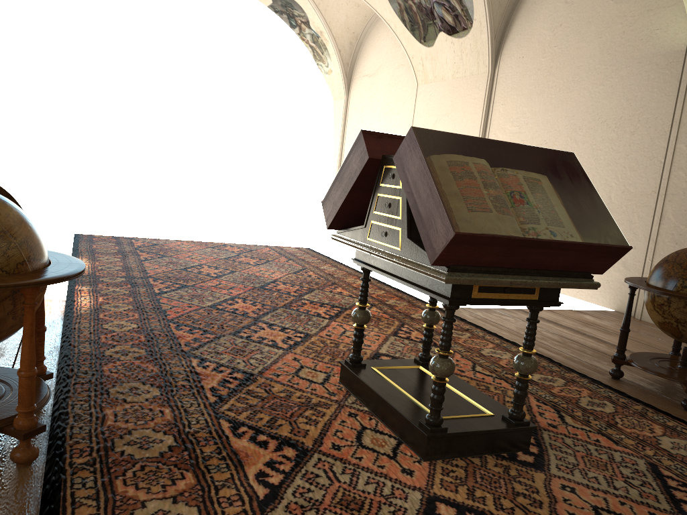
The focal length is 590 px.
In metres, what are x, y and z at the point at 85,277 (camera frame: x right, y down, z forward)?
(-3.23, 0.10, 7.45)

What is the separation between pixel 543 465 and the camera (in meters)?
3.68

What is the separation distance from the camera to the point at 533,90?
1164cm

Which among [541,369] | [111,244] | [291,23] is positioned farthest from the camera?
[291,23]

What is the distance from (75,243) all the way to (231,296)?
4048 mm

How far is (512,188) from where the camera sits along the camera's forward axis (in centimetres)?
343

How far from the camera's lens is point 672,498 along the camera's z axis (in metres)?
3.45

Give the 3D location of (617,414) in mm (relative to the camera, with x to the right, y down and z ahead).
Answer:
(2187, 1155, 4746)

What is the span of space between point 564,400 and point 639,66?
6.83 meters

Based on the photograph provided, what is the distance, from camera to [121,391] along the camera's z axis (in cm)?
404

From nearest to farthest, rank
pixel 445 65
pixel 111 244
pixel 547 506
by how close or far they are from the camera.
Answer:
pixel 547 506, pixel 111 244, pixel 445 65

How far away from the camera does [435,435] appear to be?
3524 millimetres

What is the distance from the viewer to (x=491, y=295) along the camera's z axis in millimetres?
3497

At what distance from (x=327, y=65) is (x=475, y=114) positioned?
8.52 m

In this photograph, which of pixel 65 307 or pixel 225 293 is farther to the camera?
pixel 225 293

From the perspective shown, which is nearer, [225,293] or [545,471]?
[545,471]

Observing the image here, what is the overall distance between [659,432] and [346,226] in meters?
2.81

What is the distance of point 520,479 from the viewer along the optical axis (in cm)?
346

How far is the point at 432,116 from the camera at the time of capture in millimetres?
14811

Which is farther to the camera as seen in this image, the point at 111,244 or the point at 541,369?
the point at 111,244

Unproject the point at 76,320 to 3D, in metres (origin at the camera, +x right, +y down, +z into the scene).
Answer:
(-2.50, 0.48, 5.59)

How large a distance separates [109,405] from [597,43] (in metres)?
9.89

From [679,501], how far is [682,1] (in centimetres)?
811
